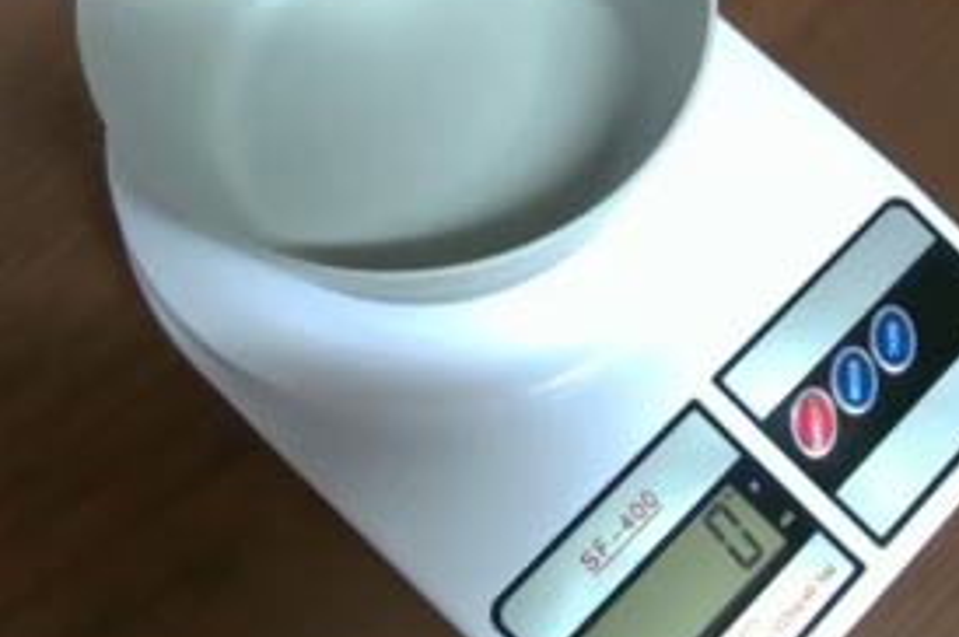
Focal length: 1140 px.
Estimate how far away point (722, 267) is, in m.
0.269
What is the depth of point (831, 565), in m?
0.260
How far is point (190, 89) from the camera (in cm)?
23.7
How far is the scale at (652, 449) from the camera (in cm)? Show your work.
Real size ≈ 15.1 cm
Edge pixels: (357, 529), (800, 86)
Apparent size = sqrt((800 - 357)^2 + (529 - 86)^2) = 626 px
Depth = focal length * real size / apparent size = 1140 * 15.1 / 626 = 27.5 cm
